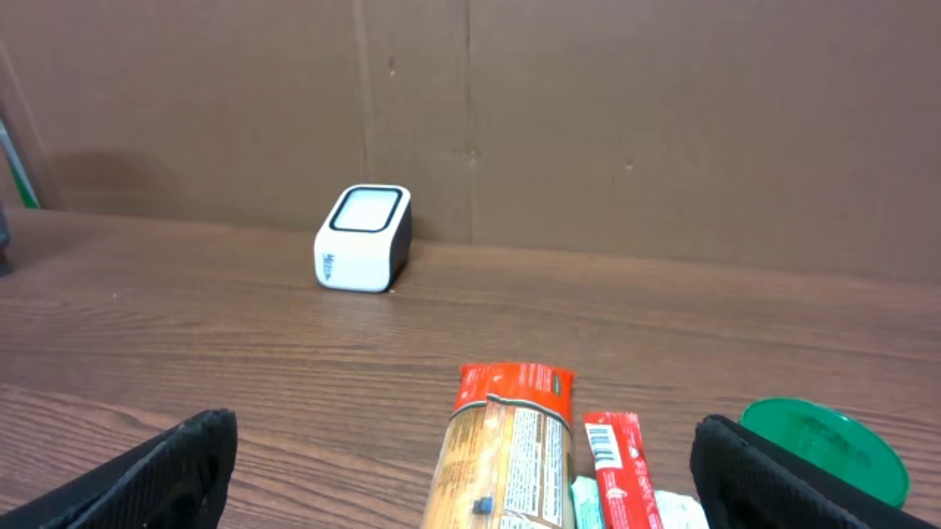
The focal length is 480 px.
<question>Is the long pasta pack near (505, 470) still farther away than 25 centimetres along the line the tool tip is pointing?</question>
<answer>no</answer>
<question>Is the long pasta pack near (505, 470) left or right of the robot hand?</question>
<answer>right</answer>
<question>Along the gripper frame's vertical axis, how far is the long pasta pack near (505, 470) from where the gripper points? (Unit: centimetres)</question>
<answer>down 14.5 centimetres</answer>
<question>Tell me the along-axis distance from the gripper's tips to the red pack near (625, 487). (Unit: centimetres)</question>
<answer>roughly 10.7 centimetres</answer>
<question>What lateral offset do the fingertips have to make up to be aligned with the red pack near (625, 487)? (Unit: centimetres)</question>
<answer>right 8.3 centimetres</answer>
